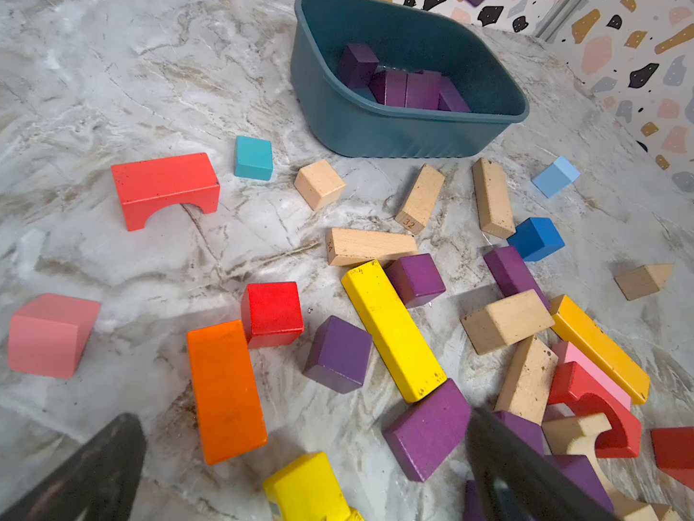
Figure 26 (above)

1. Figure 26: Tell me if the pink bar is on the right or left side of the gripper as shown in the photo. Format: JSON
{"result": "right"}
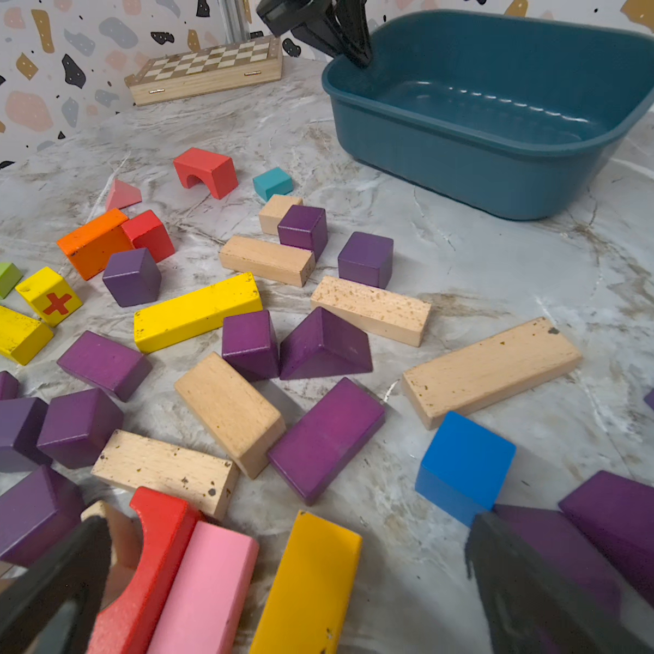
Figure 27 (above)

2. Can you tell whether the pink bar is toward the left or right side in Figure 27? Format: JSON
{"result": "left"}
